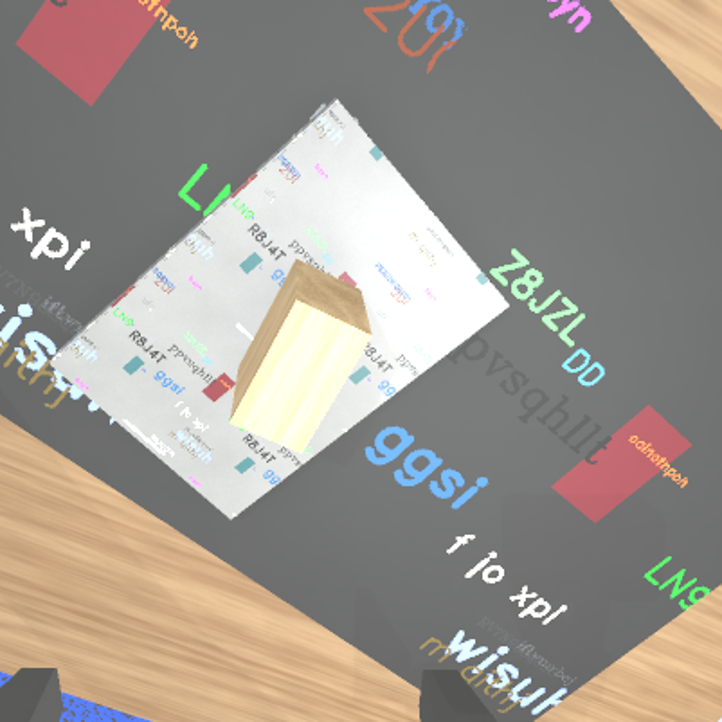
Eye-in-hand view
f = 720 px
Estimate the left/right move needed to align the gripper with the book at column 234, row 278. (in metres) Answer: Left 0.020 m
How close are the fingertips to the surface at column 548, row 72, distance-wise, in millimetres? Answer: About 274 mm
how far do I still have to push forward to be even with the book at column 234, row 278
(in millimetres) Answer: About 213 mm
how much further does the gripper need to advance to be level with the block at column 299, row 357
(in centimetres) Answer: About 16.1 cm
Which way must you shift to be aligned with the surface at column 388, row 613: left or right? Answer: Right
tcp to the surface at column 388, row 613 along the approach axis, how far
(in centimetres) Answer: About 22.5 cm
